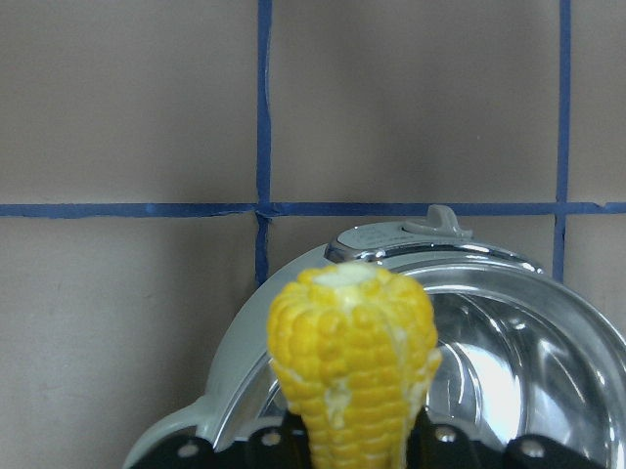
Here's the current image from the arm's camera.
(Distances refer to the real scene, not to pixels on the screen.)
the spot at pixel (125, 97) distance from the spot at pixel (567, 338) ... 31.0 cm
measured depth of the spot at pixel (125, 97) ... 30.9 cm
the spot at pixel (462, 200) z distance from camera ... 35.4 cm
Euclidean the spot at pixel (509, 277)–the spot at pixel (409, 186) ... 13.6 cm
